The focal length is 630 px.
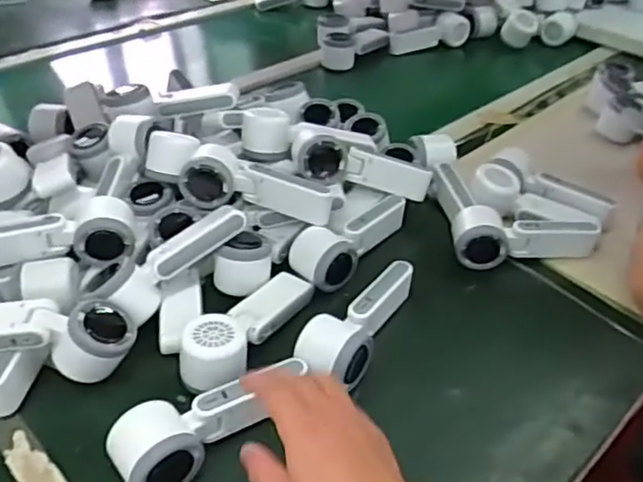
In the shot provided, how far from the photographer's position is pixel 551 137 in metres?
0.931

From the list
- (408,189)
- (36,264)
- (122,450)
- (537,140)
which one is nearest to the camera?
(122,450)

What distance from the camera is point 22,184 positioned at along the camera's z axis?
2.277 ft

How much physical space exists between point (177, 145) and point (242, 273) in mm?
189

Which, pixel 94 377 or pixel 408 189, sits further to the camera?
pixel 408 189

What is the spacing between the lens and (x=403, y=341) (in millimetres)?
674

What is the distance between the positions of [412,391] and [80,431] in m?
0.308

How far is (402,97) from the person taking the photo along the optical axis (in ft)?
3.984

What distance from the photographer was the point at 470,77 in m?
1.253

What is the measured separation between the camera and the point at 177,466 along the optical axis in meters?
0.482

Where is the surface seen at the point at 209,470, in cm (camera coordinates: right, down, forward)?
(-8.9, 18.3, 50.4)

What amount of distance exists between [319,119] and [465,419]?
17.09 inches

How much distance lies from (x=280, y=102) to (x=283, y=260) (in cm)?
27.9

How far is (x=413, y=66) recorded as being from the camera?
1.201 m

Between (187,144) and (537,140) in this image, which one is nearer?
(187,144)

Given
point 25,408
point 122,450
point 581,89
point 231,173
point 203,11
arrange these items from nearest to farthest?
point 122,450, point 25,408, point 231,173, point 581,89, point 203,11

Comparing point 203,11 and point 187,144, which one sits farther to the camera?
point 203,11

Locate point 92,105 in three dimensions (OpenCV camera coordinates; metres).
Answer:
(-0.303, -0.179, 0.842)

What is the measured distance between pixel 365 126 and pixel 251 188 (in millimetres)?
239

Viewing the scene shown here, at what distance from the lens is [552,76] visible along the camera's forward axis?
3.595 ft

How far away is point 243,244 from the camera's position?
0.641 m

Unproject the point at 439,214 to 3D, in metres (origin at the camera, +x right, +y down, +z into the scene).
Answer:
(0.149, -0.033, 0.786)

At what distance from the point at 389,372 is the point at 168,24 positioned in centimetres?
94.3
